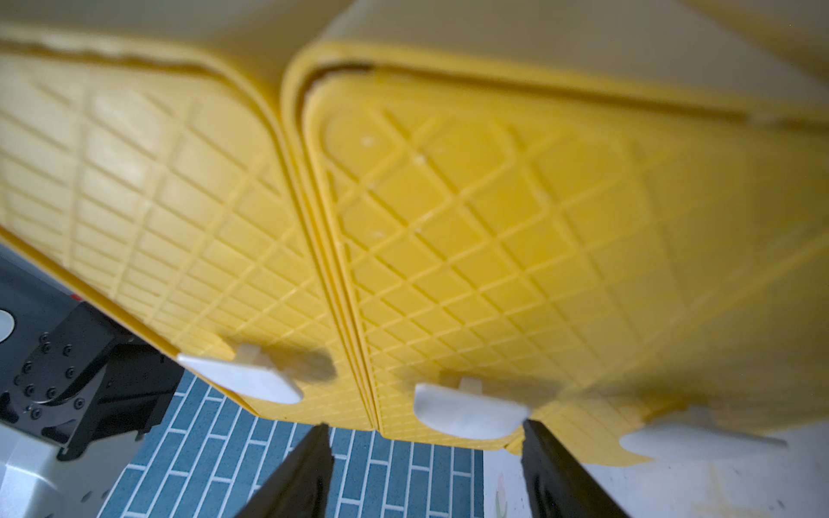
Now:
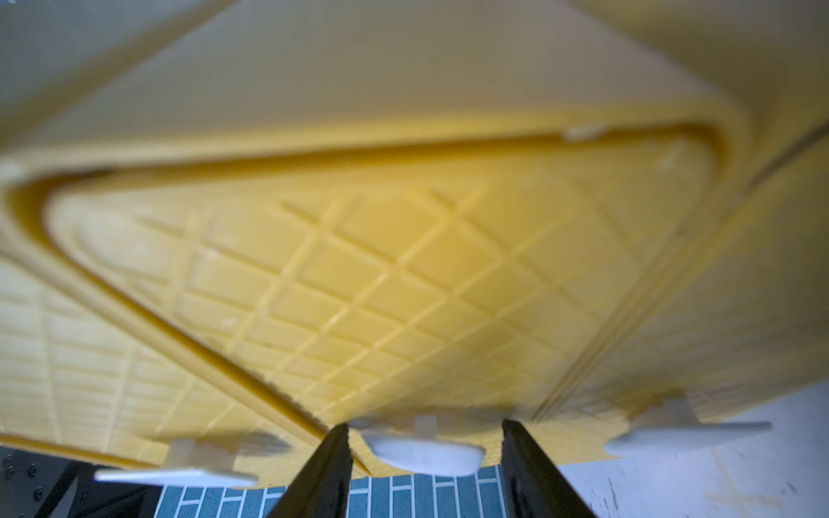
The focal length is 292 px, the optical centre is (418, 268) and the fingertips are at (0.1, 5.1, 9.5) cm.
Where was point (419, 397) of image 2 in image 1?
[478, 356]
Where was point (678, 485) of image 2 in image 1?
[666, 494]
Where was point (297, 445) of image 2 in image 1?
[342, 375]
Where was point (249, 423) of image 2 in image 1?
[321, 340]
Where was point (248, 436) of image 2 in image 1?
[308, 354]
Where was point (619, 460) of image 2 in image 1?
[610, 467]
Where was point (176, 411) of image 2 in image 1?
[273, 310]
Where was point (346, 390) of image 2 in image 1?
[421, 332]
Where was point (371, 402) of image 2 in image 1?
[433, 352]
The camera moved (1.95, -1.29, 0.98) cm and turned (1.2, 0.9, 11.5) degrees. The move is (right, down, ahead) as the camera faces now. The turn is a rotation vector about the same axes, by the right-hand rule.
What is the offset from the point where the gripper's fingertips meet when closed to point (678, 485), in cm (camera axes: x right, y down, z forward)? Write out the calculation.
Same point in image 1: (666, 494)
Lens distortion: small
With the camera's turn undone = (666, 494) rotated by (-1.2, -0.9, -11.5) degrees = (702, 447)
Disparity in y = 447 - 485 = -38 px
Pixels from centre = 447 - 268 = 179 px
Depth = (focal length * move down - pixels from centre * move ahead) / disparity = (292 * (-1.29) - 179 * 0.98) / (-38) = (-376.68 - 175.42) / (-38) = -552.1 / (-38) = 14.5 cm
Right of the camera: about 13.0 cm
Down from the camera: about 10.1 cm
From the fingertips = (right, down, depth) - fingertips = (13.0, 10.1, 14.5) - (0.1, 5.1, 9.5) = (12.9, 5.0, 5.0) cm
Between the fingers? no
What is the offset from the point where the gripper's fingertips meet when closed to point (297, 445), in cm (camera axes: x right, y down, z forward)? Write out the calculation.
Same point in image 1: (342, 375)
Lens distortion: small
With the camera's turn undone = (342, 375) rotated by (-1.2, -0.9, -11.5) degrees = (360, 396)
Disparity in x = 360 - 297 = 63 px
Pixels from centre = 360 - 418 = -58 px
Depth = (focal length * move right - pixels from centre * move ahead) / disparity = (292 * 1.95 - (-58) * 0.98) / 63 = (569.4 - (-56.84)) / 63 = 626.24 / 63 = 9.9 cm
Right of the camera: about -4.1 cm
Down from the camera: about 5.6 cm
From the fingertips = (right, down, depth) - fingertips = (-4.1, 5.6, 9.9) - (0.1, 5.1, 9.5) = (-4.2, 0.5, 0.4) cm
Between the fingers? maybe
